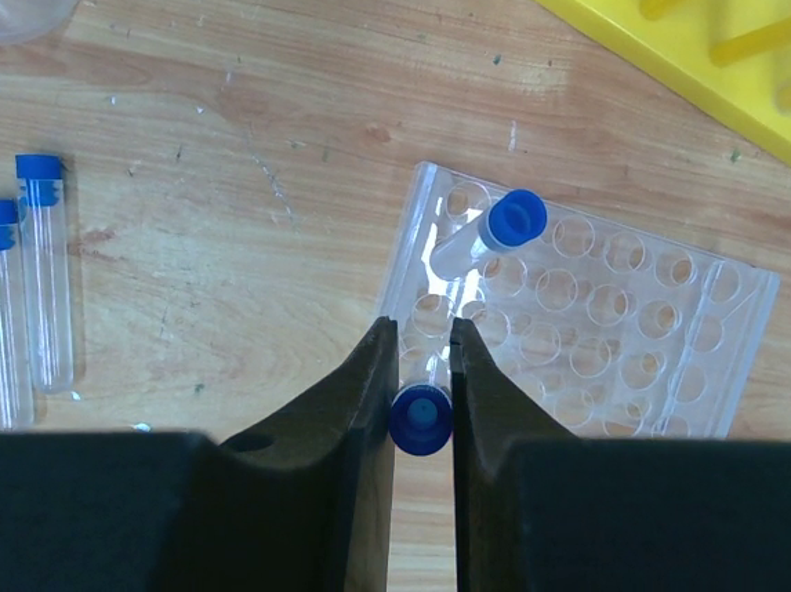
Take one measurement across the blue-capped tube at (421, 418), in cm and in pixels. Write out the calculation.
Real size ≈ 1.3 cm
Endpoints: (421, 384), (421, 456)
Apparent size = 456 − 384 = 72 px
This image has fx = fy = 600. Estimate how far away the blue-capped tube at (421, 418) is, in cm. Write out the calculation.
Distance from the camera = focal length × real size / apparent size = 600 × 1.3 / 72 = 10.8 cm
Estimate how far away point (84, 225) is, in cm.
21.1
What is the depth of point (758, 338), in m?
0.25
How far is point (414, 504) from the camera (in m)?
0.24
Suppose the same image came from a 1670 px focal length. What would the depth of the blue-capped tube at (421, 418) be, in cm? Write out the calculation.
Distance from the camera = focal length × real size / apparent size = 1670 × 1.3 / 72 = 30.2 cm
